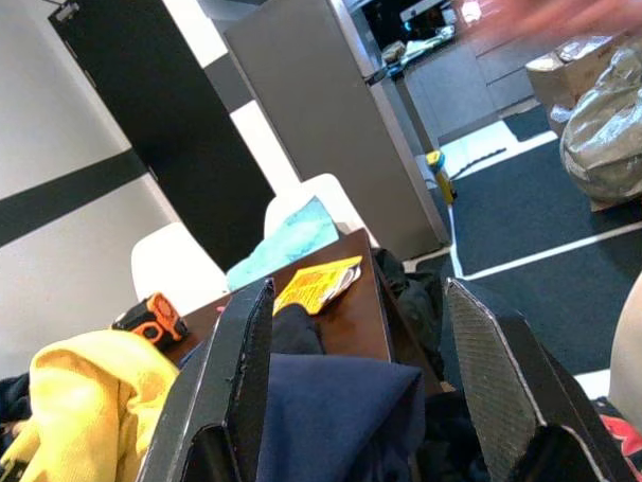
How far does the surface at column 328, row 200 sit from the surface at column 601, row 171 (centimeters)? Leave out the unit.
85.5
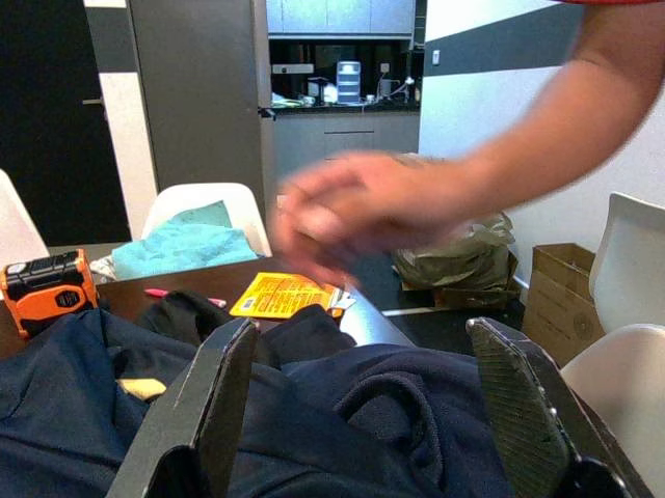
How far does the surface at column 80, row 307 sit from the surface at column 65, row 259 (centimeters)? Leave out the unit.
6.1
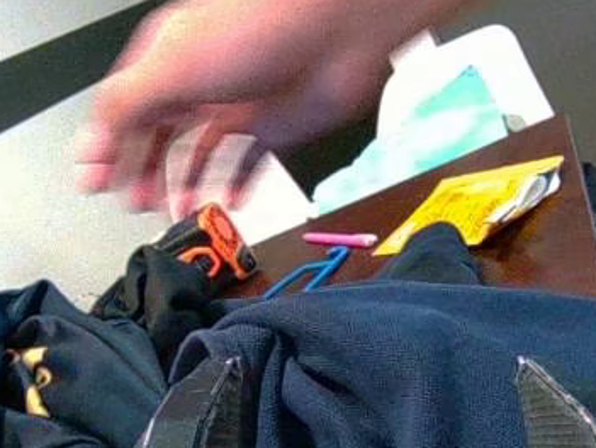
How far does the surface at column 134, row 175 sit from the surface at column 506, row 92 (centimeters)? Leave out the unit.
80.6
